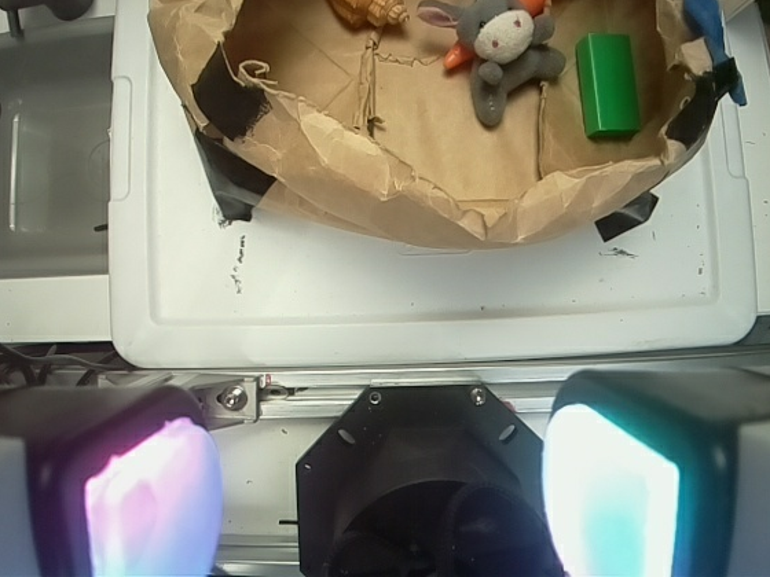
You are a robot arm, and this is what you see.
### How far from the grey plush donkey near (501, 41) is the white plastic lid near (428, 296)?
14.7 cm

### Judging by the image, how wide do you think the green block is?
3.4 cm

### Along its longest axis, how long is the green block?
6.4 cm

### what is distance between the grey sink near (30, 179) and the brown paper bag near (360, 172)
33.0 cm

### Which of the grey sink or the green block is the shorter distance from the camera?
the green block

